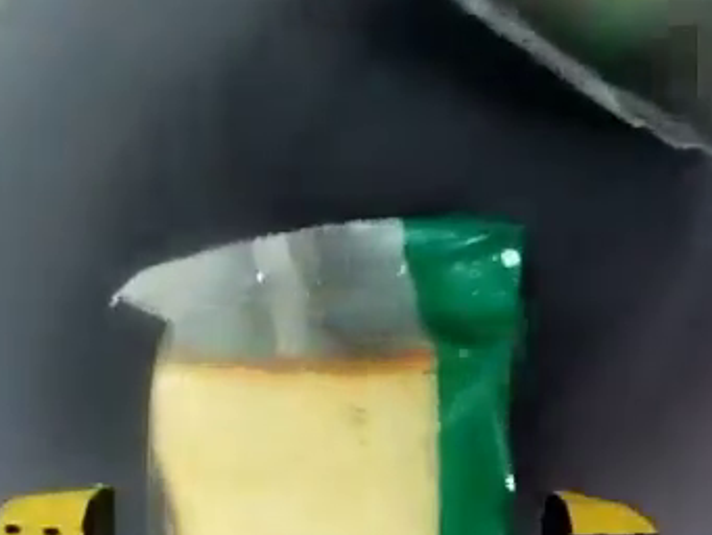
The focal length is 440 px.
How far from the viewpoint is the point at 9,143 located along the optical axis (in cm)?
17.3

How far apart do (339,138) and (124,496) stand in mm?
148

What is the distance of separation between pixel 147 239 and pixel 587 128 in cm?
17.6

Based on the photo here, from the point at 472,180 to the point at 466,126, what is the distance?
0.023 metres

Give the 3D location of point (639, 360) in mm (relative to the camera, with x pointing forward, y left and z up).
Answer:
(127, -99, -28)

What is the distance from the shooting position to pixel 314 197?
0.150 m

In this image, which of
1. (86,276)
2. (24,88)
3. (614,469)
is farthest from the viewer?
(24,88)

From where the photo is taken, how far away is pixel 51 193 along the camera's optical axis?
0.525 feet

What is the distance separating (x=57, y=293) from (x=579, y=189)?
203mm

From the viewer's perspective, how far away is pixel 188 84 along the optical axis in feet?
0.559

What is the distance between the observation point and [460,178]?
0.150 m

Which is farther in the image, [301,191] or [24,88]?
[24,88]

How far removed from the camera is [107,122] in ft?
0.553

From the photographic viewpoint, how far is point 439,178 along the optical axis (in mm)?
150

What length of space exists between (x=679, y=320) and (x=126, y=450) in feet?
0.669

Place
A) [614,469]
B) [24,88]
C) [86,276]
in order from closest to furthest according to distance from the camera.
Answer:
[614,469] → [86,276] → [24,88]

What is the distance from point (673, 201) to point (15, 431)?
0.923 feet

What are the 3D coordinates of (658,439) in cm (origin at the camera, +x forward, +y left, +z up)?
(11.8, -10.7, -5.5)

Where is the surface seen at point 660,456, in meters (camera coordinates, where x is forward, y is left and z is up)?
(0.116, -0.108, -0.060)

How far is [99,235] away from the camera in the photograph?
15.2cm

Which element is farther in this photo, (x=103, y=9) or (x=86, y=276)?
(x=103, y=9)

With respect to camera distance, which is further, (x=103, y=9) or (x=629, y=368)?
(x=103, y=9)

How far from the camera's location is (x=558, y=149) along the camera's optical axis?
0.499ft
